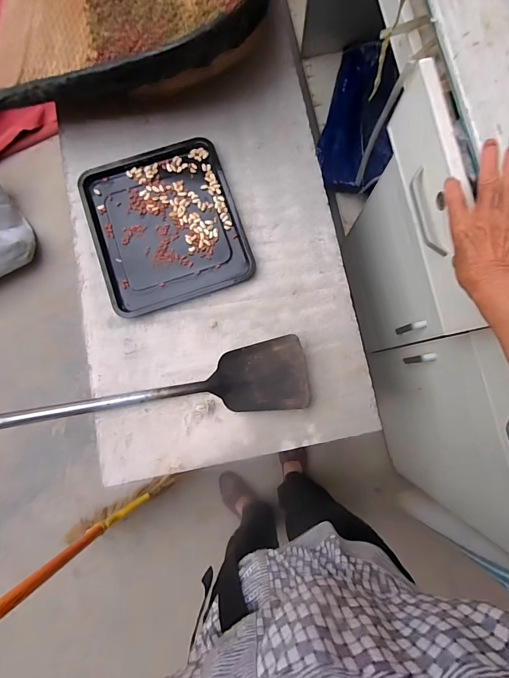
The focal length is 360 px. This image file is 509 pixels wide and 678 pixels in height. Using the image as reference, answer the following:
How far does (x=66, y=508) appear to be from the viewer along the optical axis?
4.084ft

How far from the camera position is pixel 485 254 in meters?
0.377

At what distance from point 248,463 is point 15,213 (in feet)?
3.847

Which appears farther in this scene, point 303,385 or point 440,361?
point 440,361

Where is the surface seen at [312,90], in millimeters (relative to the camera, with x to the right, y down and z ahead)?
(202, -853, 1205)

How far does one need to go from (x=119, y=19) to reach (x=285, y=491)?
1175 mm

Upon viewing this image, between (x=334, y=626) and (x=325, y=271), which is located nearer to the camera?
(x=334, y=626)

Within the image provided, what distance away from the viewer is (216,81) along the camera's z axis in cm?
70.6

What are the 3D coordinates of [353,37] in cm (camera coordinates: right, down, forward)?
(28.6, -86.9, 100.5)

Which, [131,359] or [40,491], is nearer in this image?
[131,359]

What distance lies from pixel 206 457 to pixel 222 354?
176mm

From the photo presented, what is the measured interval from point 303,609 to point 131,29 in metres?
0.959

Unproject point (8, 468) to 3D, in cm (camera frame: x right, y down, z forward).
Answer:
(-81.8, 42.7, 124.4)

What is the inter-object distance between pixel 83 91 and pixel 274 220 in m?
0.370

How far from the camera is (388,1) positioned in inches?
23.57

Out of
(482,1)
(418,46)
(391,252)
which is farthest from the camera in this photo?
(391,252)

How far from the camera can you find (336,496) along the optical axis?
1128mm

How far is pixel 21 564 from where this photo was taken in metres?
1.211

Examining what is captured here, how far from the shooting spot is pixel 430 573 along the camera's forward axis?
925 mm

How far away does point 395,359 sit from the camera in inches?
36.31

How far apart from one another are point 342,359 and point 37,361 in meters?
1.328

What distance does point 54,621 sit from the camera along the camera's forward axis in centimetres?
135.3

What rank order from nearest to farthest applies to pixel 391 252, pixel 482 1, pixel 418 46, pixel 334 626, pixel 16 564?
pixel 334 626 < pixel 482 1 < pixel 418 46 < pixel 391 252 < pixel 16 564
